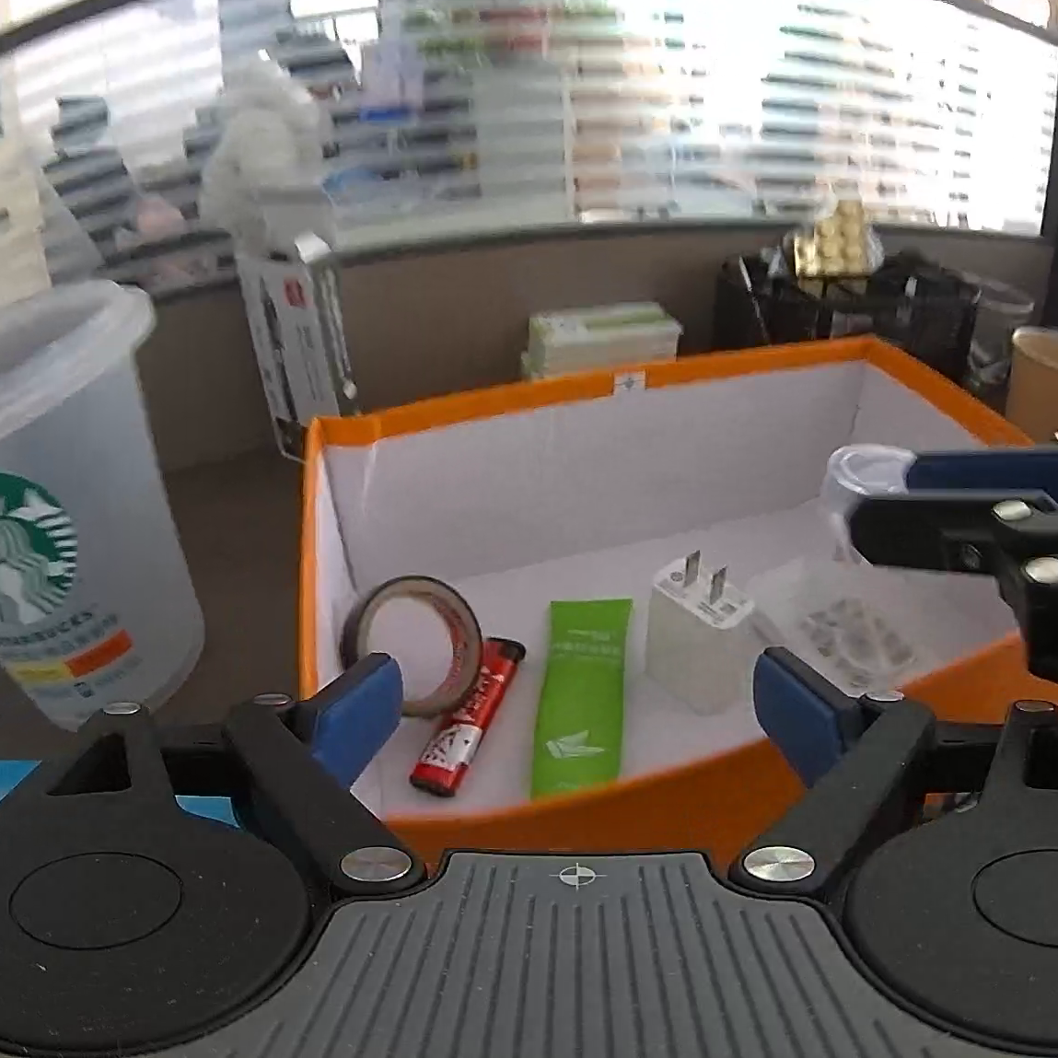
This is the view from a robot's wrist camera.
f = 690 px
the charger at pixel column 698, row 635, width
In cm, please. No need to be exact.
4
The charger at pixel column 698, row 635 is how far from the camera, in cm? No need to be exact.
25
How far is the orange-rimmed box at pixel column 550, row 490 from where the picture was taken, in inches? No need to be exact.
13
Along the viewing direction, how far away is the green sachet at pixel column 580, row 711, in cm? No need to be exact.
26
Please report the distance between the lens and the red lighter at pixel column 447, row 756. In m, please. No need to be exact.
0.25
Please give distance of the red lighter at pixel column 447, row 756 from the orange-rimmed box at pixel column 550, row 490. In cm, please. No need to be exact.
14
